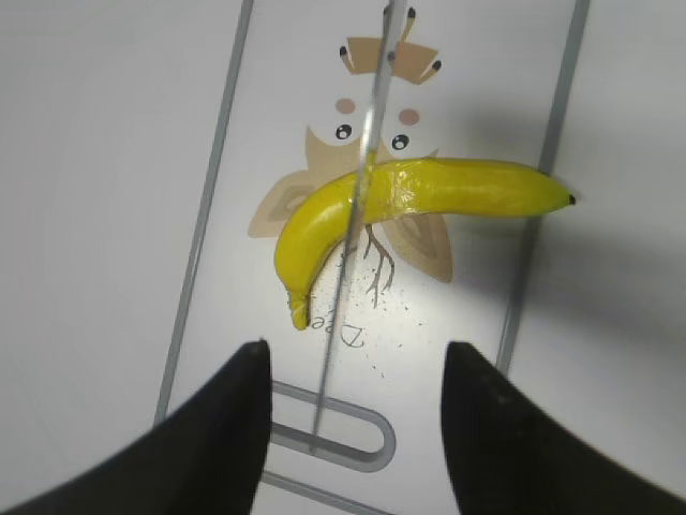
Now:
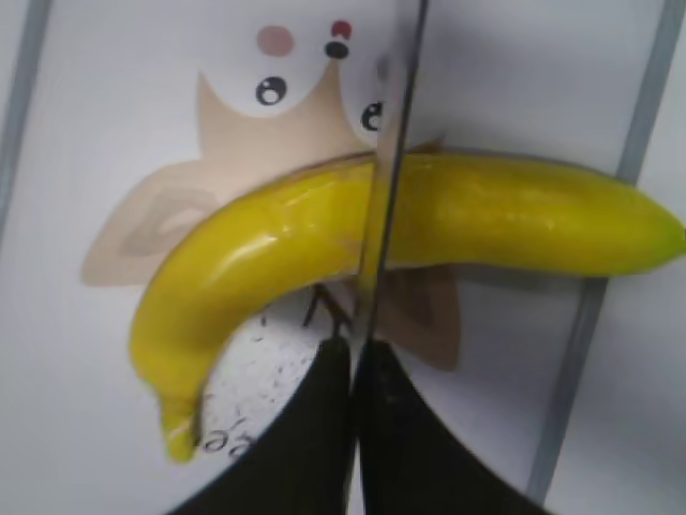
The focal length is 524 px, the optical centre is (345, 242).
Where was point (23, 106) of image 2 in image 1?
[221, 148]
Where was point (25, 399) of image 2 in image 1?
[217, 302]
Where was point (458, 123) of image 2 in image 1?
[443, 142]
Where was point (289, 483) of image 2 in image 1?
on the gripper
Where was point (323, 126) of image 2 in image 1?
[371, 148]
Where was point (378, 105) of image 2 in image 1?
[400, 136]
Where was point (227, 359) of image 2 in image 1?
[322, 278]
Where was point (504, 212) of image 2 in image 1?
[460, 184]
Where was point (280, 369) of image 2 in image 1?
[351, 282]
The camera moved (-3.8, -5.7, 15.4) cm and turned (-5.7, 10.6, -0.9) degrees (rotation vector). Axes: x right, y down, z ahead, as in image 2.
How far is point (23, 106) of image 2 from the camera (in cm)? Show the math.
Same point in image 1: (221, 148)
Lens distortion: small
With the camera's turn undone = (221, 148) rotated by (5.7, -10.6, 0.9) degrees = (110, 82)
Disparity in x = 110 - 23 = 87 px
Pixels from centre = 110 - 345 = -235 px
Depth = (focal length * move right - pixels from centre * move ahead) / disparity = (524 * (-3.8) - (-235) * 15.4) / 87 = (-1991.2 - (-3619)) / 87 = 1627.8 / 87 = 18.7 cm
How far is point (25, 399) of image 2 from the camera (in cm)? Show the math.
Same point in image 1: (217, 302)
Lens distortion: small
With the camera's turn undone = (217, 302) rotated by (5.7, -10.6, 0.9) degrees = (109, 249)
Disparity in y = 249 - 399 = -150 px
Pixels from centre = 249 - 242 = 7 px
Depth = (focal length * move down - pixels from centre * move ahead) / disparity = (524 * (-5.7) - 7 * 15.4) / (-150) = (-2986.8 - 107.8) / (-150) = -3094.6 / (-150) = 20.6 cm
